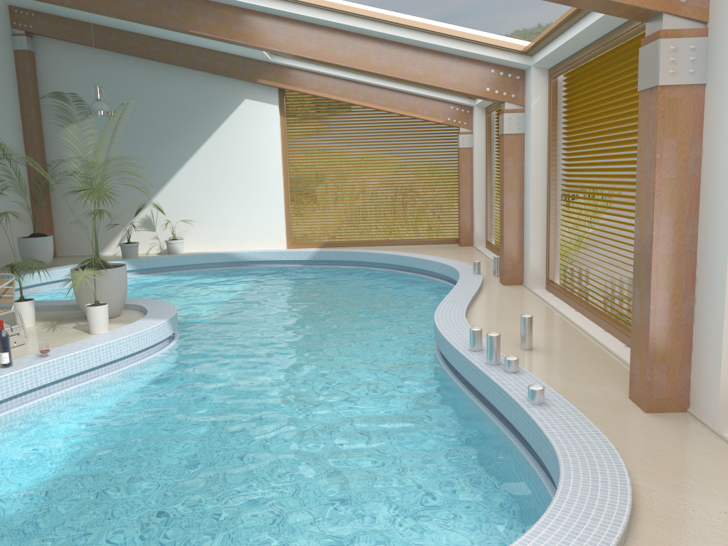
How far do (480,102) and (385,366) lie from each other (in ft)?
26.5

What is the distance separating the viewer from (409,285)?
36.2 ft

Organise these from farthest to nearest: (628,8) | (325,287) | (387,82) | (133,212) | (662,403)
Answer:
(133,212), (387,82), (325,287), (662,403), (628,8)

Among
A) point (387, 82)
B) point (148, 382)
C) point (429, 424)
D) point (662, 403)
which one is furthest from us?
point (387, 82)

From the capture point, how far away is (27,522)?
12.1 feet

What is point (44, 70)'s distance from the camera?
14.2m

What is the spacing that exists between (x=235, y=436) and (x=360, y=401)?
1167mm

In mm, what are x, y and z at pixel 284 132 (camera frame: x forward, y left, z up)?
(14411, 1812, 3209)

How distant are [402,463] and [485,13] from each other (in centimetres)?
1738

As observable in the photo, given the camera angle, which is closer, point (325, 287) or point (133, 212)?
point (325, 287)

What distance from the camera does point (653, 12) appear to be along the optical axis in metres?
4.00

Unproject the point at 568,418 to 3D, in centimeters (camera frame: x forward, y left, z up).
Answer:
(412, -133, -95)

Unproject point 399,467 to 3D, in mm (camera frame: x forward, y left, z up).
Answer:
(4237, -241, -1307)

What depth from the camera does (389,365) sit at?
6480 millimetres

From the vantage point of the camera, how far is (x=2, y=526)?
12.0 feet

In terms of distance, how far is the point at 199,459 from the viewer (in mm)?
4455

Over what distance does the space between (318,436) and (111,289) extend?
4.22 m

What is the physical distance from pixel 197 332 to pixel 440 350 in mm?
3389

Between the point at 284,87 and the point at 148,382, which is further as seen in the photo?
the point at 284,87

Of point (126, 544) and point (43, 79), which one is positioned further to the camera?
point (43, 79)

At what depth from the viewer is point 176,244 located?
14.1 meters

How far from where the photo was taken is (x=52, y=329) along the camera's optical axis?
24.4ft

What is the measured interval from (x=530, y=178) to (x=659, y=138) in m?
4.66
